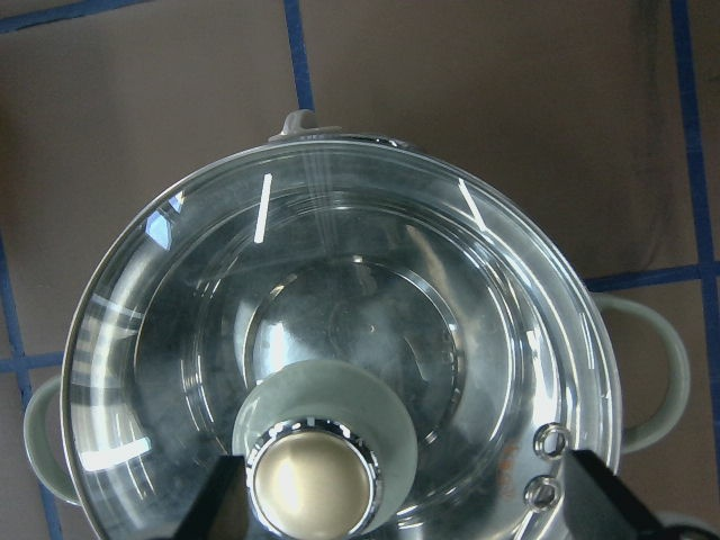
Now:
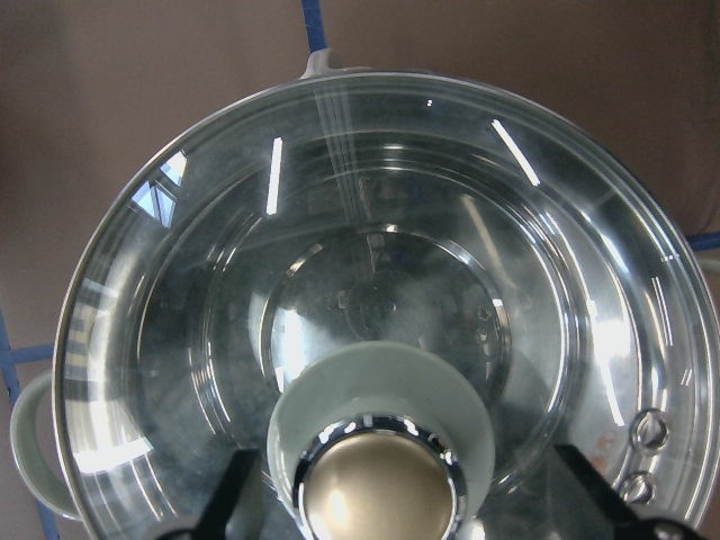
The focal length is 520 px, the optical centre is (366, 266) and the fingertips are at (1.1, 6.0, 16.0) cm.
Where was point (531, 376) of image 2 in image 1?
[484, 394]
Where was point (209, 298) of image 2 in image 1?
[201, 314]
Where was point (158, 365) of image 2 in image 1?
[153, 374]
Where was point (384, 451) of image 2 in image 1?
[321, 447]
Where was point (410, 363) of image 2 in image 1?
[352, 377]
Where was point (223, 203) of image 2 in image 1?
[217, 232]
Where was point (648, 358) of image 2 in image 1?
[564, 380]
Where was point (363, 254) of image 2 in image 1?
[337, 282]
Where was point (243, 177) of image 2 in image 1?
[234, 213]
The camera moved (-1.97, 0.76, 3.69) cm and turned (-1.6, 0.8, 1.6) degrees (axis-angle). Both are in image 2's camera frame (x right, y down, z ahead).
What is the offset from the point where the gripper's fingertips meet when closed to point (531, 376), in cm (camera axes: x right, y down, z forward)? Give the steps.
In image 1: (484, 394)
Lens distortion: small
Corrected for the turn = (484, 394) rotated by (1.6, -0.8, -1.6) degrees = (479, 375)
Shift in x = 479 - 531 = -52 px
Pixels from centre = 479 - 366 = 113 px
Depth = (focal length * move right - pixels from centre * move ahead) / shift = (520 * (-1.97) - 113 * 3.69) / (-52) = (-1024.4 - 416.97) / (-52) = -1441.37 / (-52) = 27.7 cm
Right of the camera = (x - centre x) * depth / focal length = (531 - 366) * 27.7 / 520 = 8.8 cm
Down from the camera = (y - centre y) * depth / focal length = (376 - 266) * 27.7 / 520 = 5.9 cm
From the fingertips = (right, down, depth) - fingertips = (8.8, 5.9, 27.7) - (1.1, 6.0, 16.0) = (7.7, -0.1, 11.7) cm
Between the fingers? no
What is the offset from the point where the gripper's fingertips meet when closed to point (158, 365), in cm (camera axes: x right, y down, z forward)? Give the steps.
In image 1: (153, 374)
Lens distortion: small
Corrected for the turn = (153, 374) rotated by (1.6, -0.8, -1.6) degrees = (149, 366)
Shift in x = 149 - 158 = -9 px, too small to triangulate
Depth by eye ≈ 22.2 cm
Right of the camera = (x - centre x) * depth / focal length = (158 - 366) * 22.2 / 520 = -8.9 cm
Down from the camera = (y - centre y) * depth / focal length = (365 - 266) * 22.2 / 520 = 4.2 cm
From the fingertips = (right, down, depth) - fingertips = (-8.9, 4.2, 22.2) - (1.1, 6.0, 16.0) = (-10.0, -1.8, 6.2) cm
Between the fingers? no
